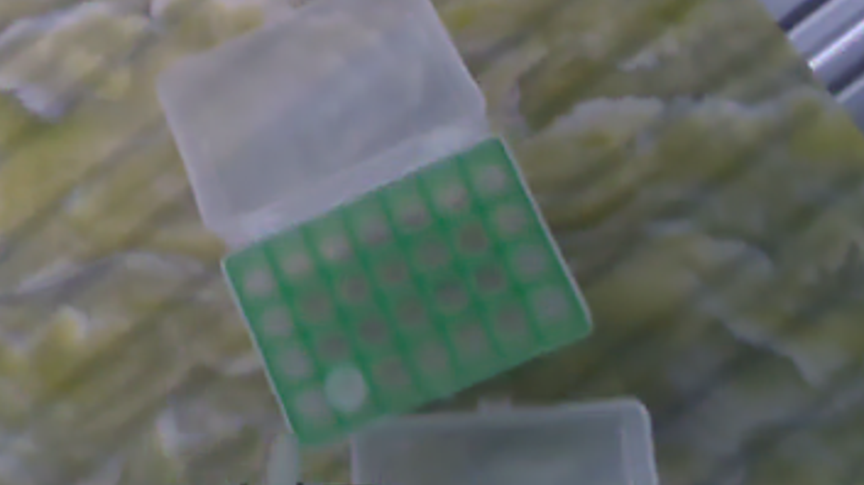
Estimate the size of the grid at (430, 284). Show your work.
Real size ≈ 12.2 cm
Endpoints: (263, 357), (548, 233)
Apparent size = sqrt((548 - 263)^2 + (357 - 233)^2) = 311 px
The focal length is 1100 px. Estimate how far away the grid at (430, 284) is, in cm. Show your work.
Distance = focal length * real size / apparent size = 1100 * 12.2 / 311 = 43.2 cm
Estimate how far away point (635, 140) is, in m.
0.558
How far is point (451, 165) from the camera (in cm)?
43.9
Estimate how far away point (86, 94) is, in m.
0.576
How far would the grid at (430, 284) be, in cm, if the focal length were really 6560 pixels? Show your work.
Distance = focal length * real size / apparent size = 6560 * 12.2 / 311 = 257.3 cm
